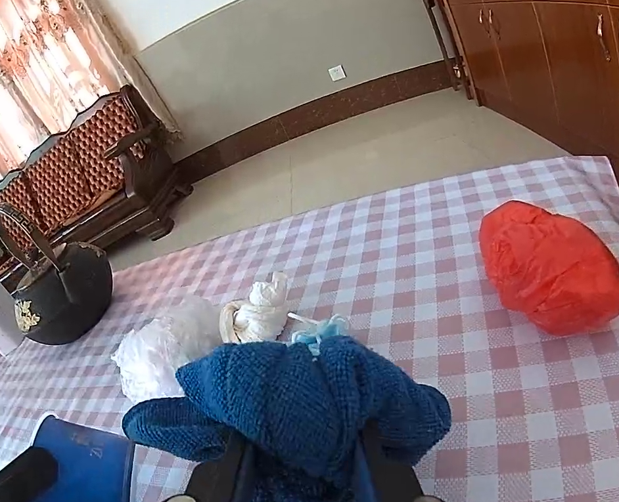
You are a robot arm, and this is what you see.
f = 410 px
Give me the range from the camera to the blue cloth at (296, 397). [centimeters] Just the number.
Answer:
10.0
Which lies at a shorter distance from the camera: the point at (349, 438) or the red plastic bag at (552, 272)?
Answer:
point at (349, 438)
Tell me by how much the point at (59, 127) is farther from the camera than the point at (197, 366). [centimeters] Just the number.
Answer:
225.3
Could you estimate how far the point at (86, 44) is from the camera? [centimeters] Just the number.
Answer:
209.8
Does the gap between the lens and the point at (317, 460) exceed 20 cm?
Answer:
No
Checking: how far is the point at (31, 140) from my camera right now? [centimeters] Just the number.
Answer:
237.1
How far is the point at (349, 256) from where the picture was taken? [centimeters] Just the number.
Answer:
32.8
